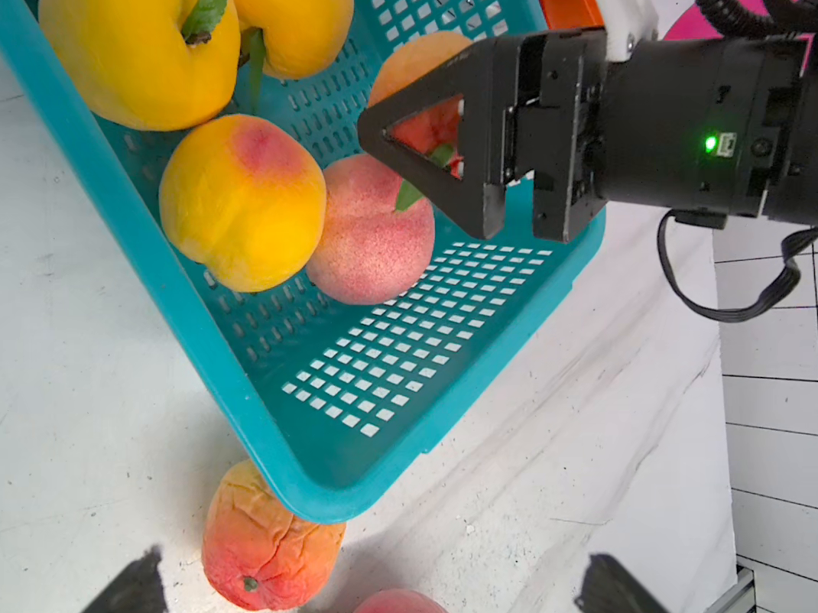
How far should I advance the hand so its fingertips are level with the teal perforated plastic basket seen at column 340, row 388 (meters)? Just the number. -> 0.148
On which side, left or right, of the fingers is the round yellow toy peach seen at column 243, row 197? -> left
How far must I push the gripper forward so the fingertips line up with the round yellow toy peach seen at column 243, row 197 (meters)? Just the number. -> 0.152
